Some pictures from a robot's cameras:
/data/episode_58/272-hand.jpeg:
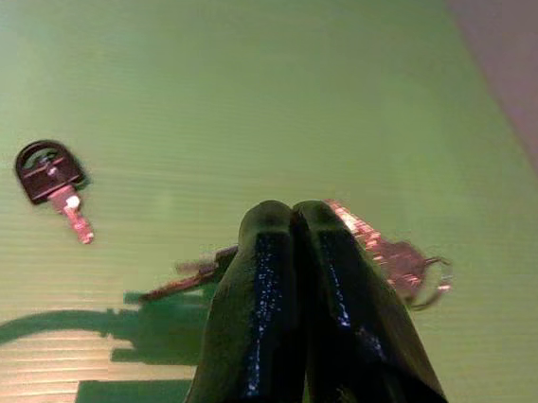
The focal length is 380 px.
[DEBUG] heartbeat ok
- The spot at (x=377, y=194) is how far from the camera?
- 181 mm
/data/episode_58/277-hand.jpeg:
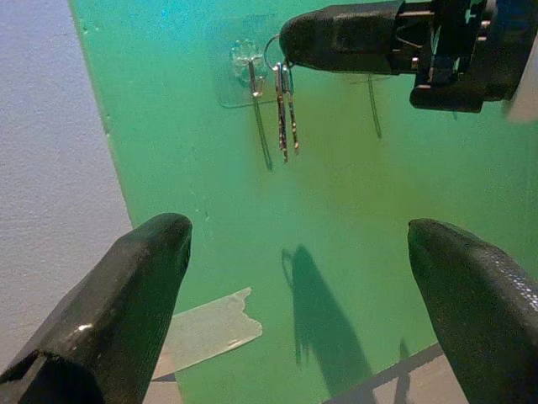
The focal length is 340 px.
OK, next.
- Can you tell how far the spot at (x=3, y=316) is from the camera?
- 192 mm
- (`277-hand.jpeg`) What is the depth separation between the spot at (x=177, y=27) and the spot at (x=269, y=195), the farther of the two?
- 41 mm
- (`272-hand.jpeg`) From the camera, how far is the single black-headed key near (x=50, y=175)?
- 137 mm
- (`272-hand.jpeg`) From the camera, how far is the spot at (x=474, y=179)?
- 206 mm
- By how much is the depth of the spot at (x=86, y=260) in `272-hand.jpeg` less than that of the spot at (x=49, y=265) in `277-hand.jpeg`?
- 65 mm
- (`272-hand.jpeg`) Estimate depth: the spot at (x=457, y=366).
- 148 mm
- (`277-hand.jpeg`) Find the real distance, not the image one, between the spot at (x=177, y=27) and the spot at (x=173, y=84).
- 32 mm
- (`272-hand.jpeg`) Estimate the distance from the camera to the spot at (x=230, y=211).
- 156 mm
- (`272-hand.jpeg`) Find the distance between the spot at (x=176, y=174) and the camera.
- 157 mm
